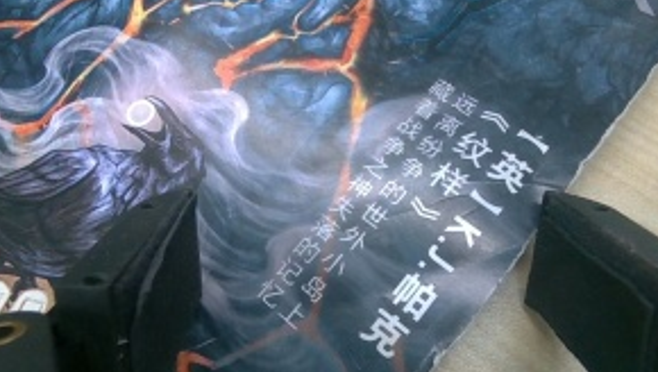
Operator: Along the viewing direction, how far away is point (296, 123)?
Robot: 124 mm
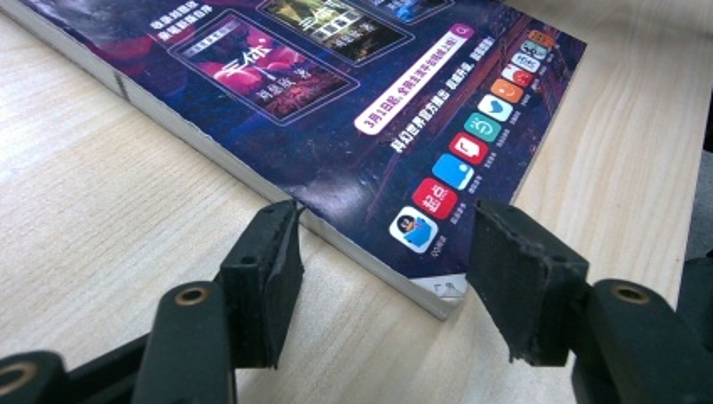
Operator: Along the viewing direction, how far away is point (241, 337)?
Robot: 68 mm
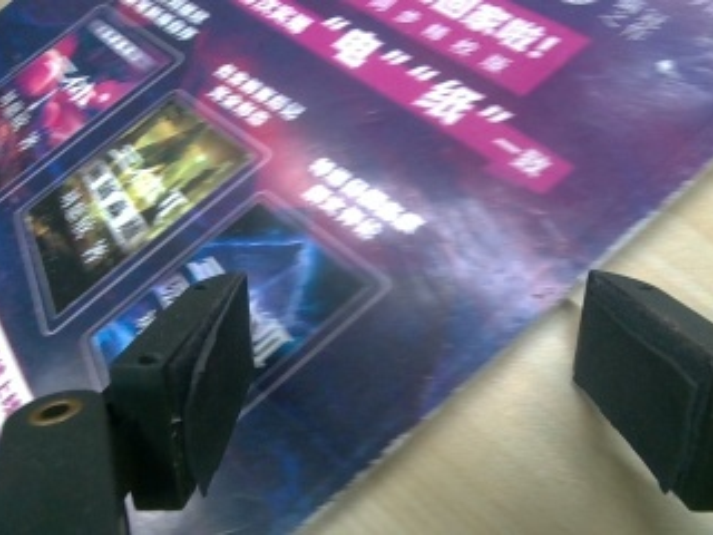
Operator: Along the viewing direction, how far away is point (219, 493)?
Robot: 88 mm
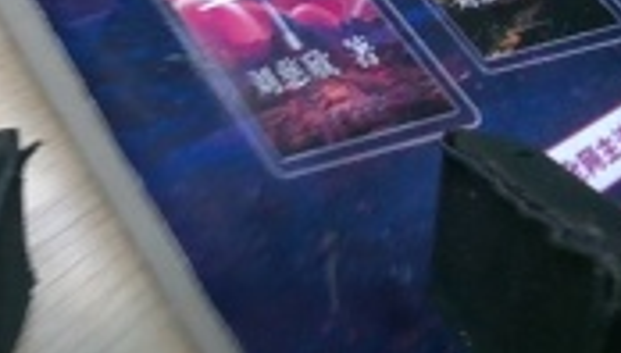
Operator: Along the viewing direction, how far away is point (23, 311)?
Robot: 99 mm
